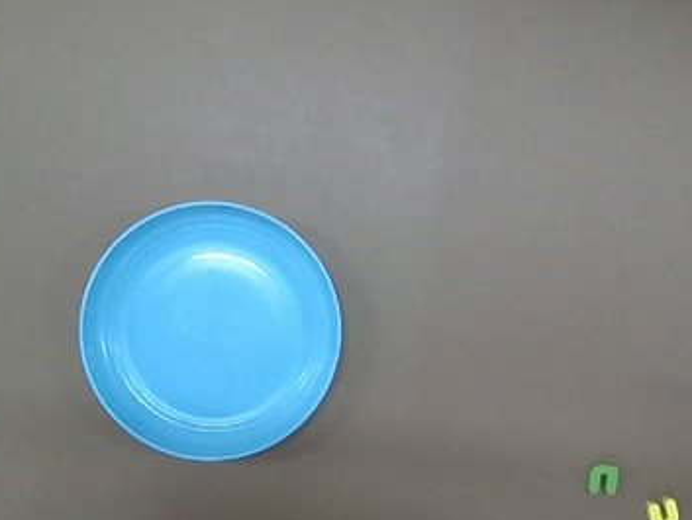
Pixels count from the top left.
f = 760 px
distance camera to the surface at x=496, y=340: 0.611 m.
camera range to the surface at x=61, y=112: 0.594 m.
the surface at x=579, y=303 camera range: 0.614 m.
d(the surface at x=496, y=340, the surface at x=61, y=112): 0.386 m.
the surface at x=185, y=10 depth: 0.597 m.
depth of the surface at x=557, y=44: 0.611 m.
